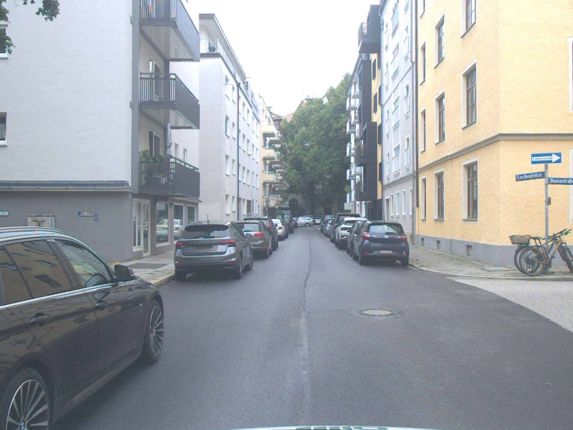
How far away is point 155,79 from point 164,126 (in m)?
1.80

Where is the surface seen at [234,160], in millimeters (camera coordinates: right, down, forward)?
(-4236, -4249, 47629)

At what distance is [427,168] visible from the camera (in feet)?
92.4

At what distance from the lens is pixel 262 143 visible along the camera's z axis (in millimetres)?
67762

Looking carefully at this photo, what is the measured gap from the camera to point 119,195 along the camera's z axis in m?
19.3

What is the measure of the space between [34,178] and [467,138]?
1521 centimetres

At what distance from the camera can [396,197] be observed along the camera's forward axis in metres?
37.5

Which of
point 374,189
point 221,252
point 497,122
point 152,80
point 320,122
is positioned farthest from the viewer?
point 320,122

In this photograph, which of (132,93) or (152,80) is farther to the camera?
(152,80)

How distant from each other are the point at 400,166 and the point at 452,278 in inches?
858

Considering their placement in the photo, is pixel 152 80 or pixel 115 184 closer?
pixel 115 184

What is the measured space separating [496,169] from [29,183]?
49.7 ft

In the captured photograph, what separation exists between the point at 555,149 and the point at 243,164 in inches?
1465

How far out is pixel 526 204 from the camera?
17645mm

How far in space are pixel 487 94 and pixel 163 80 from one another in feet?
43.4

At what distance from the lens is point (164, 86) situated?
24.6 metres

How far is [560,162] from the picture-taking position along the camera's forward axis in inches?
694

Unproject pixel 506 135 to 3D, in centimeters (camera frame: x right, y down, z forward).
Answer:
(677, -232, 1755)

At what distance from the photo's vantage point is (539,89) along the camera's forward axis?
1764 centimetres

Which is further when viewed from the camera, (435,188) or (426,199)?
(426,199)

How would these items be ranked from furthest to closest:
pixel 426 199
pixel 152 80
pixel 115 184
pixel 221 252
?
1. pixel 426 199
2. pixel 152 80
3. pixel 115 184
4. pixel 221 252

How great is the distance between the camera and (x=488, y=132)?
18875 mm

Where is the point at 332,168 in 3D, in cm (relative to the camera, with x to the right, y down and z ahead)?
(615, -597, 7720)
